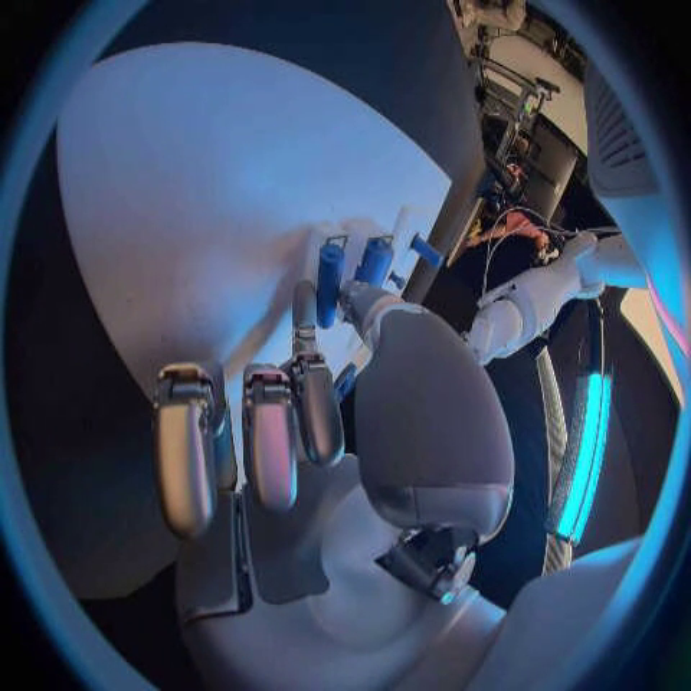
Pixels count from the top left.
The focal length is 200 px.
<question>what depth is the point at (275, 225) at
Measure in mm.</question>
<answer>88 millimeters</answer>
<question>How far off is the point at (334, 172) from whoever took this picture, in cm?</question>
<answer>9.3 centimeters</answer>
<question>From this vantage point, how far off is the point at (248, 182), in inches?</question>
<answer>2.5 inches</answer>
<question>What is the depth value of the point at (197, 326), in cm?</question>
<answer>8.3 centimeters</answer>
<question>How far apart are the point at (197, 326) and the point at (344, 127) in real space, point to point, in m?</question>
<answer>0.114 meters</answer>
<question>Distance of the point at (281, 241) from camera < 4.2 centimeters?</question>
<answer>Nope</answer>
